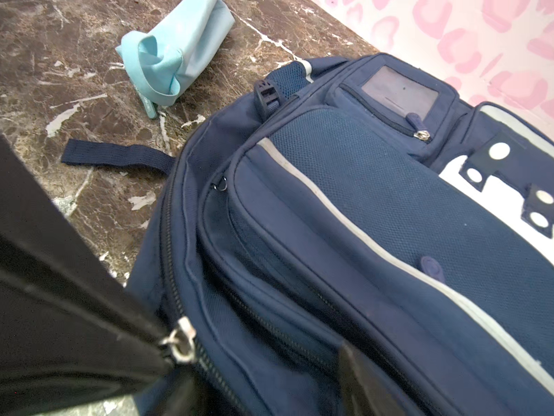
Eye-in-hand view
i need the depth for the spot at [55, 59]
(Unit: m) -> 0.280 m.
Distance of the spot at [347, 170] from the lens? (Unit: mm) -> 169 mm, roughly.
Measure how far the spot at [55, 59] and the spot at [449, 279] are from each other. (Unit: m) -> roughly 0.452 m
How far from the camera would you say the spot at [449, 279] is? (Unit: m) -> About 0.143 m from the camera.
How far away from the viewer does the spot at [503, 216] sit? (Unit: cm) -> Estimated at 20.5 cm.
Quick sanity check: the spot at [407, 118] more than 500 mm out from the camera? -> No.
